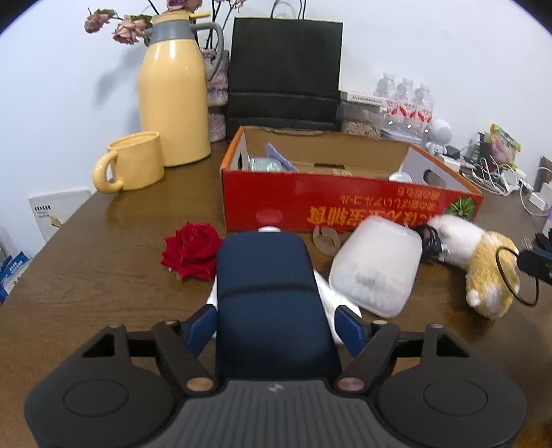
Does the white pouch near (376, 272) appear closer to the camera than the navy case near (269, 293) in this picture? no
Does the surface at (493, 192) appear closer to the camera than the red box near (345, 210) in this picture? no
Does the surface at (179, 111) appear closer to the camera than the table near (86, 276) in this picture? no
Does the surface at (315, 313) appear closer to the camera than the surface at (164, 219) in this picture? yes
